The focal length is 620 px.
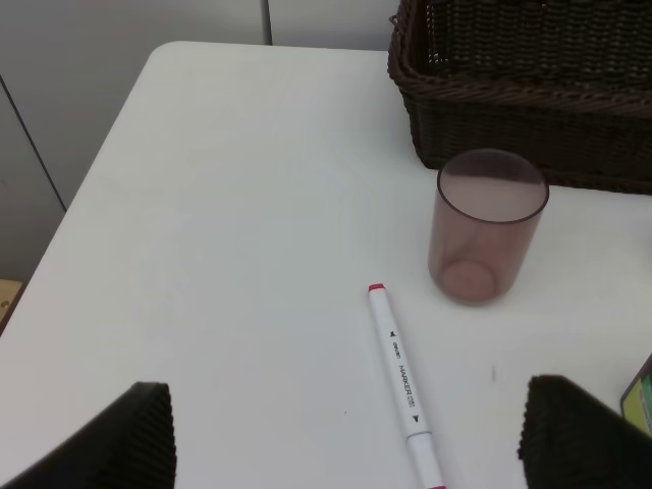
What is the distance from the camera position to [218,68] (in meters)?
0.59

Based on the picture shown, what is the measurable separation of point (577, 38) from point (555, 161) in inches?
6.58

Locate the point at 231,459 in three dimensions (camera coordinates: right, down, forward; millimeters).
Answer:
(-51, 120, 344)

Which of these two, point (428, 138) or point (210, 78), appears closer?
point (428, 138)

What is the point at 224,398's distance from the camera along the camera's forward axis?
1.207ft

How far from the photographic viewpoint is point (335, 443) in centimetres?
34.8

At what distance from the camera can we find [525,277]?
1.378ft

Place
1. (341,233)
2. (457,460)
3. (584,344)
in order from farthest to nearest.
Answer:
(341,233) > (584,344) > (457,460)

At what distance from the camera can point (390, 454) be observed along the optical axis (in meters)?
0.34

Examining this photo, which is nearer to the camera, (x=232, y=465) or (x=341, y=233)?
(x=232, y=465)

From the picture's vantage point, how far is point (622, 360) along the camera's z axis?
0.38m

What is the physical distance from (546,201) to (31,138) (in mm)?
695

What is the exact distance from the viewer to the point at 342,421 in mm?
356

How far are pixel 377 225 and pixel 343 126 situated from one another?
116 millimetres

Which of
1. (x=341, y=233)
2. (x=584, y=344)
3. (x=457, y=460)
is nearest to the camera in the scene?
(x=457, y=460)

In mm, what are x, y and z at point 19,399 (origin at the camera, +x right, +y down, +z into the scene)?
(-181, 94, 371)

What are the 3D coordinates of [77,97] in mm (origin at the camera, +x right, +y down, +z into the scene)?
(-291, -170, 737)

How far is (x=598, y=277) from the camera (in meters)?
0.42

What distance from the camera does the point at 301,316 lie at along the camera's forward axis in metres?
0.40

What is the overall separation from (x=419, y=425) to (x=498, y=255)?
0.350 feet

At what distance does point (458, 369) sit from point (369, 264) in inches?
3.80

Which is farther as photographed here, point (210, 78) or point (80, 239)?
point (210, 78)

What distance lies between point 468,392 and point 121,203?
0.946ft
